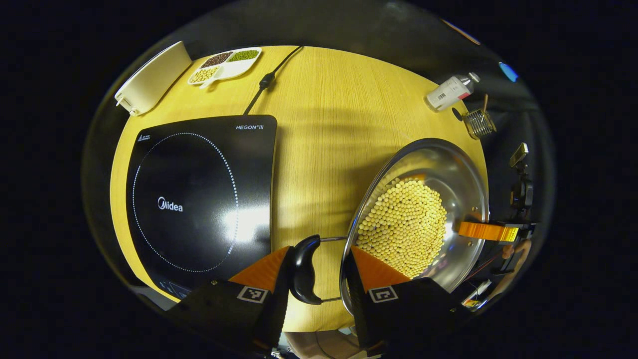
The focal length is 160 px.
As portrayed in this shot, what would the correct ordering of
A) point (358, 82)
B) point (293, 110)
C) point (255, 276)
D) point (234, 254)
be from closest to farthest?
point (255, 276)
point (234, 254)
point (293, 110)
point (358, 82)

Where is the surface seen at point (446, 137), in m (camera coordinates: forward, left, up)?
(0.274, -0.302, 0.119)

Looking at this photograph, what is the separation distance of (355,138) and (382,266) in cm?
20.1

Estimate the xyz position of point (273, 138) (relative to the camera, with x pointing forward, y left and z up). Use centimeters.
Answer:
(17.3, 5.3, 5.8)

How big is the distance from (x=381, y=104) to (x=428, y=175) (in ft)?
0.566

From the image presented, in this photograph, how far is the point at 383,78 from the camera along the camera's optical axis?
273 millimetres

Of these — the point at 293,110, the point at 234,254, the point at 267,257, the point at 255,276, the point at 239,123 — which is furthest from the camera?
the point at 293,110

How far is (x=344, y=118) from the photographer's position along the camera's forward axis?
9.29 inches

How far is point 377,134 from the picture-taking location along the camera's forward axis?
0.240 m

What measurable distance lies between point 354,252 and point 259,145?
0.520 ft

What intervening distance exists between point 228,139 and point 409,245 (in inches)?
11.23

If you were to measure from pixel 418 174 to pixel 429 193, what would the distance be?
44mm

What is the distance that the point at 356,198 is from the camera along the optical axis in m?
0.218

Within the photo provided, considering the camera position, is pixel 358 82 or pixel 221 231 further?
pixel 358 82

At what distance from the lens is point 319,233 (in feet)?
0.667

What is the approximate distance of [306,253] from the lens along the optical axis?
111 mm

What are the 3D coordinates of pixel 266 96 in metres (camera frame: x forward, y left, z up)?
(0.223, 0.088, 0.164)

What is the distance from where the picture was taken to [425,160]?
17.3 centimetres

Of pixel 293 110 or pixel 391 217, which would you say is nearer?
pixel 391 217

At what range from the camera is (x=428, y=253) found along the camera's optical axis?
18.1cm

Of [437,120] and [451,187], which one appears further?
[437,120]

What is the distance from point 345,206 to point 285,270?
0.133m

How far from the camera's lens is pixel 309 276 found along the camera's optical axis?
0.337 ft
